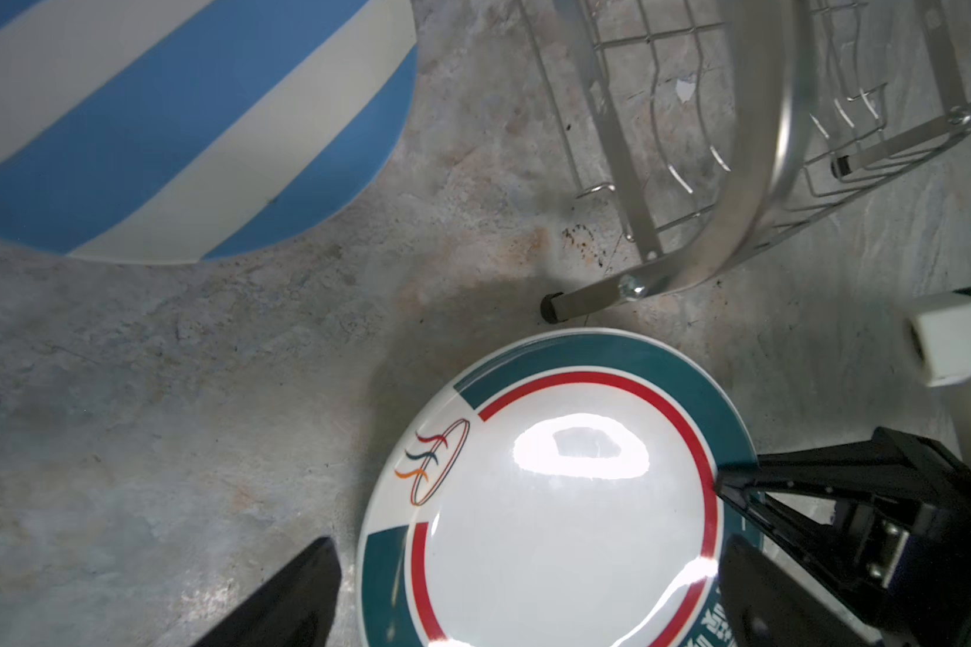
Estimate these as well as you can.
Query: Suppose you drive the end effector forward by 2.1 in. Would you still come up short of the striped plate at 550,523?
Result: Yes.
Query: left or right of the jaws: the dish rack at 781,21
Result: Right.
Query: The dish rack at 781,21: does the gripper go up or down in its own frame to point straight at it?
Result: Up.
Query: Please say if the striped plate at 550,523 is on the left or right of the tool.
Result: Right.
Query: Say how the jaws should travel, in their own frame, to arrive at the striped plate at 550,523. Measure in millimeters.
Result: Right by 12 mm, down by 87 mm, forward by 77 mm.
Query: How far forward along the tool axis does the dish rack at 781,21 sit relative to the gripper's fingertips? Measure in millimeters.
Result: Around 33 mm.
